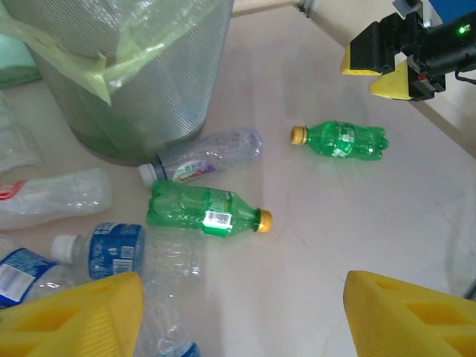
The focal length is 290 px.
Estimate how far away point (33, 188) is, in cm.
32.5
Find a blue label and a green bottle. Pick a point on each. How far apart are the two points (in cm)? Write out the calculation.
Blue label: at (116, 249), depth ~ 30.0 cm
Green bottle: at (213, 211), depth ~ 35.2 cm
Gap across the image ~ 10.2 cm
Depth gap = 35.2 - 30.0 = 5.2 cm
Distance = sqrt(gap across the image**2 + depth gap**2) = sqrt(10.2**2 + 5.2**2) = 11.4 cm
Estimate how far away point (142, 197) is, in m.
0.40
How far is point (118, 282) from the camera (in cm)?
8.2
